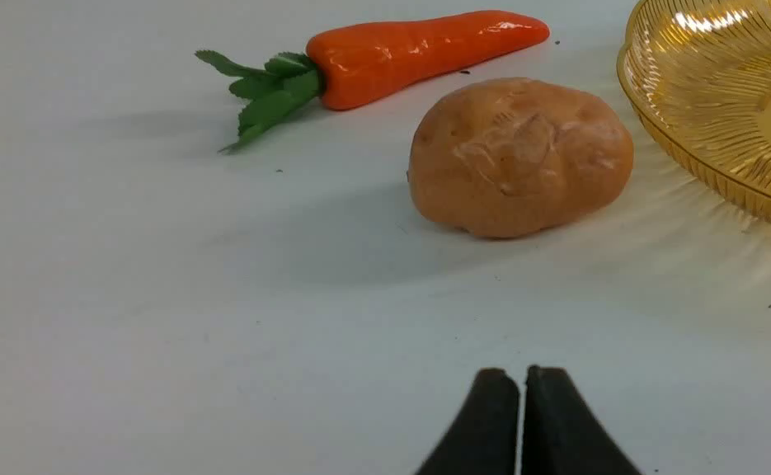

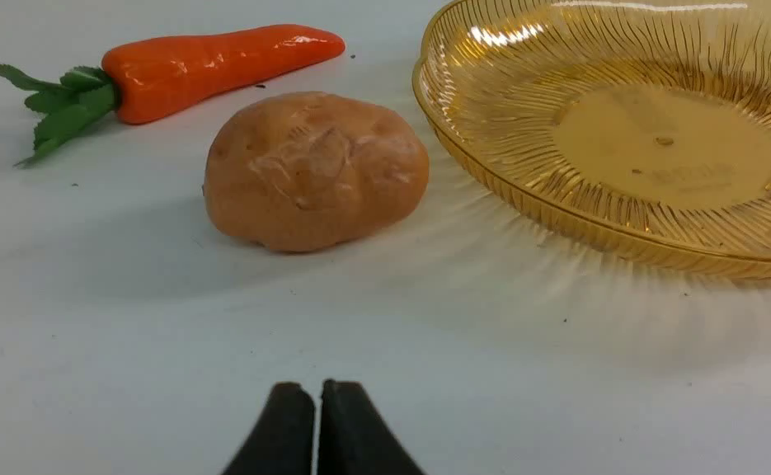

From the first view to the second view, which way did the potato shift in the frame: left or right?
Left.
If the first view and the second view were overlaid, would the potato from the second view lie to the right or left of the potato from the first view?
Left.
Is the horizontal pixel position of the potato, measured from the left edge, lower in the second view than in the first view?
Yes.
